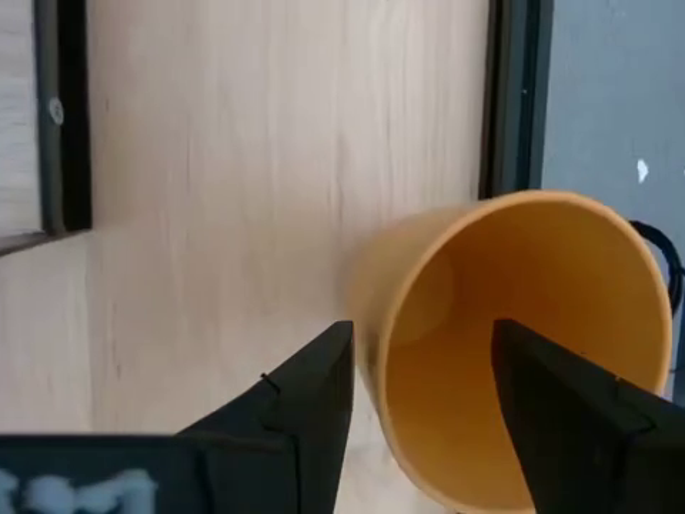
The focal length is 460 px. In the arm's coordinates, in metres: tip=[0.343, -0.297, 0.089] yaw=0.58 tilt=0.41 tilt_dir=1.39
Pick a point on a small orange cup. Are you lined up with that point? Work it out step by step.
Small orange cup: at (545, 286)
Going straight down, the gripper lands at: (337, 287)
Error right in the image ≈ 0.056 m
Error up in the image ≈ 0.007 m
Image right, in the arm's axes = (cos(yaw), sin(yaw)) = (cos(0.58), sin(0.58)) = (0.836, 0.548)
Image up, in the arm's axes = (-sin(yaw), cos(yaw)) = (-0.548, 0.836)
Move = error right × image right + error up × image up = 0.056 × (0.836, 0.548) + 0.007 × (-0.548, 0.836) = (0.043, 0.037) m
Goal = tip + move = (0.343, -0.297) + (0.043, 0.037) = (0.386, -0.260) m
Length of the move = √(0.043² + 0.037²) = 0.057 m
Lined up (within 0.02 m)? 0.057 ≥ 0.02, so no
